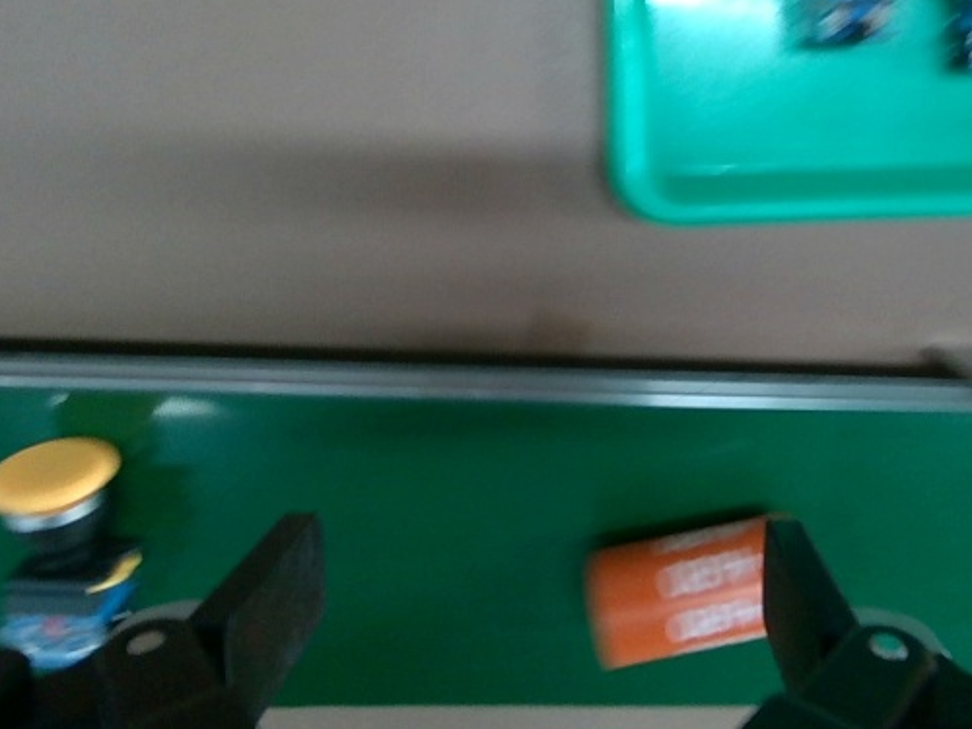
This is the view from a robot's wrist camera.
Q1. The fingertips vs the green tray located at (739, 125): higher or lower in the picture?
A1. lower

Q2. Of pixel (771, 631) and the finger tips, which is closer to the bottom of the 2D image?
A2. pixel (771, 631)

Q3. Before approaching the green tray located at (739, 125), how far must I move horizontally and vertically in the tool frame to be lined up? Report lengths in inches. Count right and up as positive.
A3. (3.0, 4.0)

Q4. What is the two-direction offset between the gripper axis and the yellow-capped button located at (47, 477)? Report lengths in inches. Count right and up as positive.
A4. (-7.8, -1.4)

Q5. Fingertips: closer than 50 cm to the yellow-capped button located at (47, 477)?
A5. yes

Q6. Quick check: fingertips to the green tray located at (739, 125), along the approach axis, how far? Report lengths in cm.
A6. 19.4

